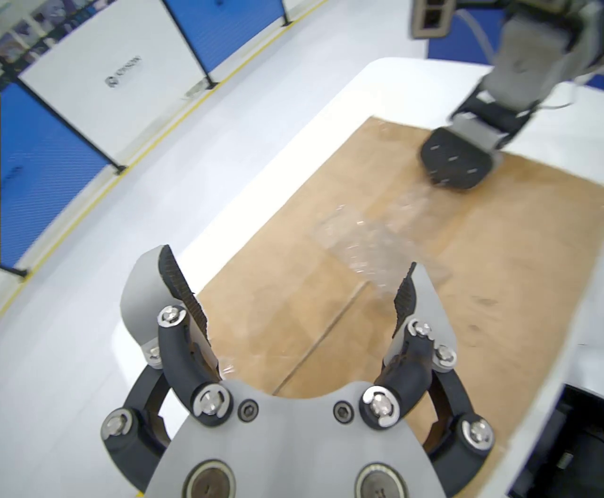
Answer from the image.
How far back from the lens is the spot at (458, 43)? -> Approximately 67.1 cm.
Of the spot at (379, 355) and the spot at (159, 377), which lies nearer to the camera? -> The closer one is the spot at (159, 377).
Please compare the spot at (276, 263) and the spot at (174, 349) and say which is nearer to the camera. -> The spot at (174, 349), it seems.
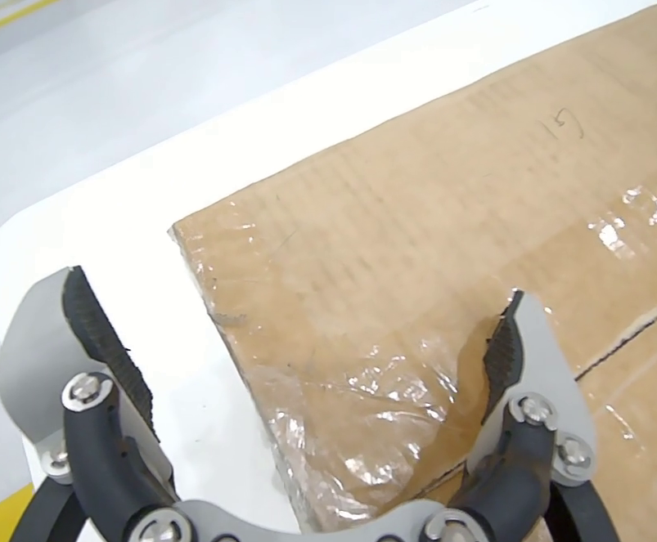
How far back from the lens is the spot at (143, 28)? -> Approximately 176.8 cm.
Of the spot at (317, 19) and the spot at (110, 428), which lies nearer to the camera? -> The closer one is the spot at (110, 428).
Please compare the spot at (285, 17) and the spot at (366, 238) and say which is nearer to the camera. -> The spot at (366, 238), it seems.
